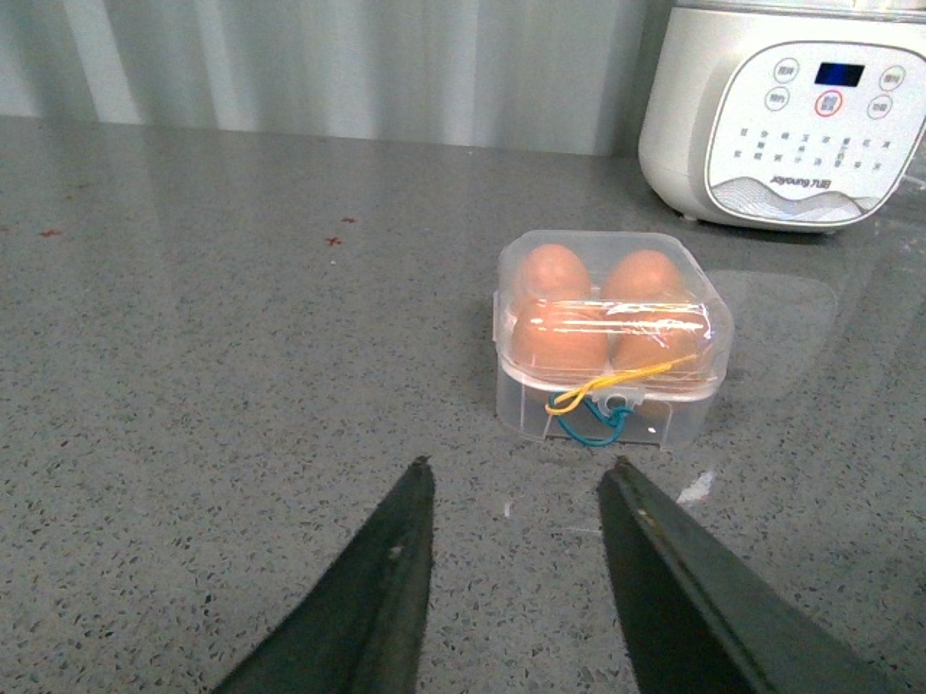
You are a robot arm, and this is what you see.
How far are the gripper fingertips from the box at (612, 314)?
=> about 14.9 cm
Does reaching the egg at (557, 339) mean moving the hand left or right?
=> right
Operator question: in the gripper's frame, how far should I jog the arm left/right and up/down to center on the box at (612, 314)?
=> 5.3 cm to the right; 3.4 cm down
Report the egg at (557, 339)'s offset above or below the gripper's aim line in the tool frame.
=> 4.2 cm down
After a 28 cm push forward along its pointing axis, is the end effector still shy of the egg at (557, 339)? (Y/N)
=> N
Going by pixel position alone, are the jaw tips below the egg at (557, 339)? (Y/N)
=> Y
